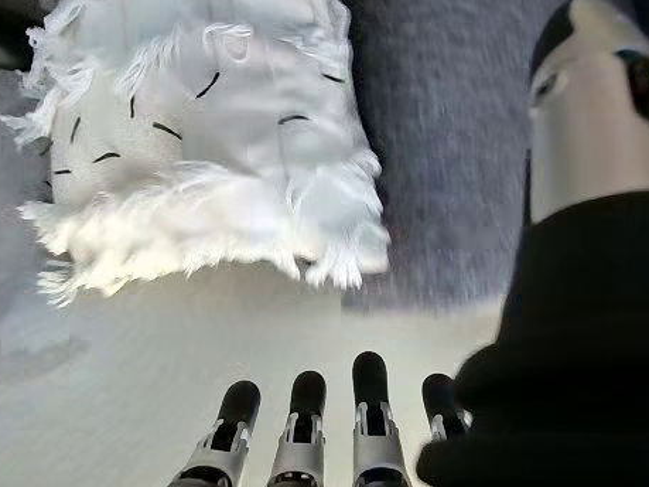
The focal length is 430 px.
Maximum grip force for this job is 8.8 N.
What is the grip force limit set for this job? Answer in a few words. 8.8 N
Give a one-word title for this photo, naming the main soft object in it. Cushion
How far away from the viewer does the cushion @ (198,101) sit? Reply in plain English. Close to 31.6 cm.
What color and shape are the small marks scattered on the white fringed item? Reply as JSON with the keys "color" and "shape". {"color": "black", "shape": "short dashes"}
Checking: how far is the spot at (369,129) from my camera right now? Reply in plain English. 36.1 cm or so.
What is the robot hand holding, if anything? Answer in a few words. Nothing, it's empty
